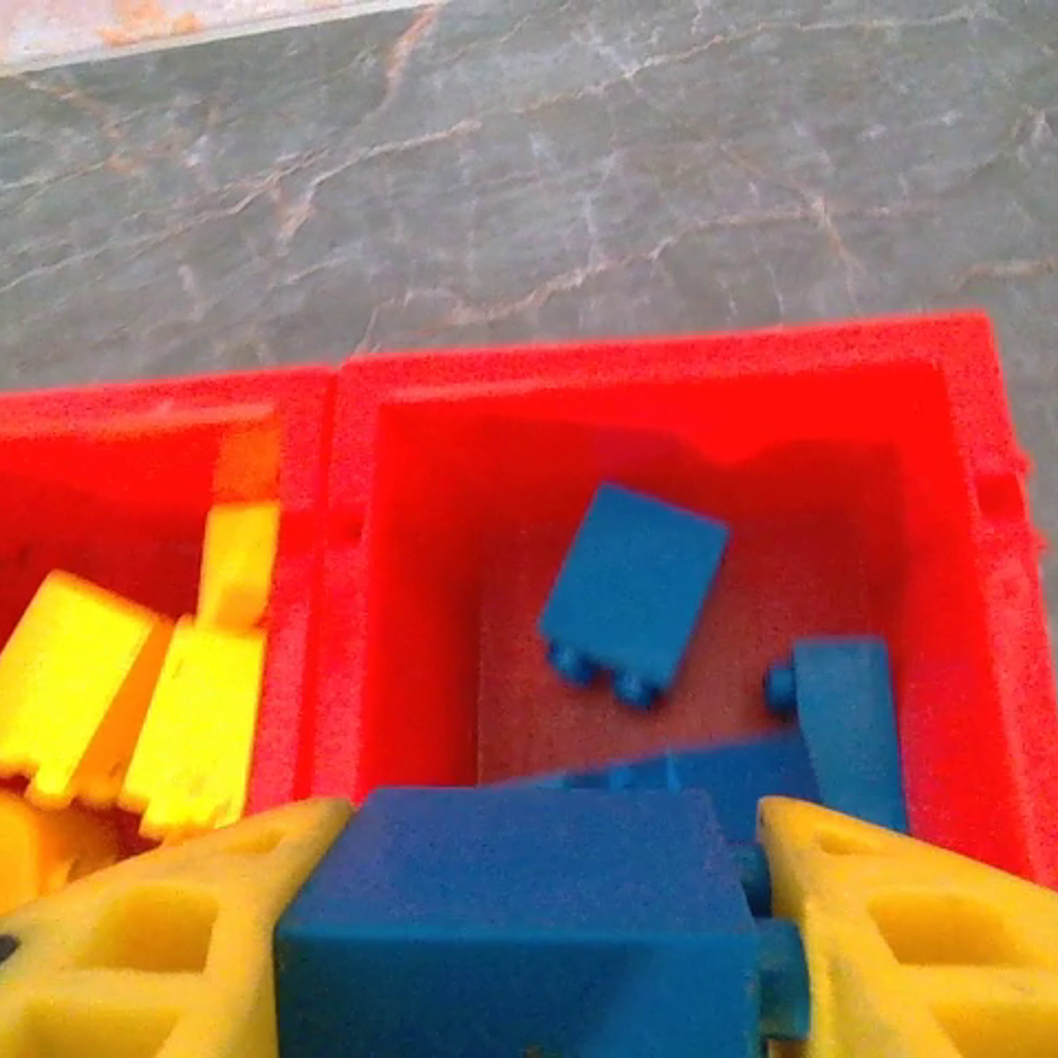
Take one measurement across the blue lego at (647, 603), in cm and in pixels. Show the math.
Physical size ≈ 3.1 cm
Edge pixels: (561, 570), (694, 621)
Size in pixels = sqrt((694 - 561)^2 + (621 - 570)^2) = 142 px
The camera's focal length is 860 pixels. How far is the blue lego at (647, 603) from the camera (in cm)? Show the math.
Distance from the camera = focal length * physical size / size in pixels = 860 * 3.1 / 142 = 18.8 cm
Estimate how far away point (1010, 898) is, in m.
0.070
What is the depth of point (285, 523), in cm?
15.8
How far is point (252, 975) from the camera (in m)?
0.061
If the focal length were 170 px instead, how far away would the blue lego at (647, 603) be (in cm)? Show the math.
Distance from the camera = focal length * physical size / size in pixels = 170 * 3.1 / 142 = 3.7 cm
